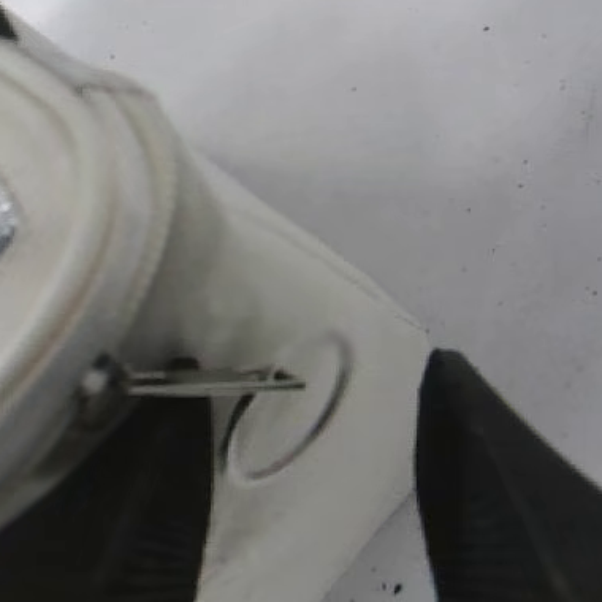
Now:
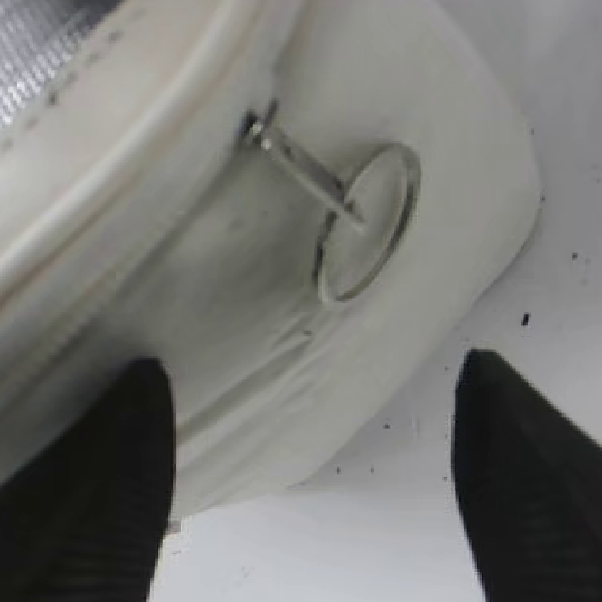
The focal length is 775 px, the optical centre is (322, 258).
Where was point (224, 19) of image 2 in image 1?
[56, 302]
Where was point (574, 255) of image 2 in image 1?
hidden
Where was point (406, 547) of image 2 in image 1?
out of view
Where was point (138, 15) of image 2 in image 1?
out of view
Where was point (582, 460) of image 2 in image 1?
on the gripper
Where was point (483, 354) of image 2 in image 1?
on the gripper
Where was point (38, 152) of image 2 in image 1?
out of view
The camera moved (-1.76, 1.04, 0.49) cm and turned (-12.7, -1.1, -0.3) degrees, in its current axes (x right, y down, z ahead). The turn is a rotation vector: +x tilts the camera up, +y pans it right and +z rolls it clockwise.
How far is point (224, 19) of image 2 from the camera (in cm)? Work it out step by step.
In image 1: (56, 302)
Lens distortion: small
With the camera's turn undone = (56, 302) rotated by (12.7, 1.1, 0.3) degrees = (70, 128)
Disparity in x = 70 − 224 = -154 px
Pixels from centre = 70 − 322 = -252 px
Depth = (focal length × move right − pixels from centre × move ahead) / disparity = (775 × (-1.76) − (-252) × 0.49) / (-154) = (-1364 − (-123.48)) / (-154) = -1240.52 / (-154) = 8.1 cm
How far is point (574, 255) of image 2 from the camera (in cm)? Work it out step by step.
In image 1: hidden, so can't triangulate
Depth ≈ 18.4 cm
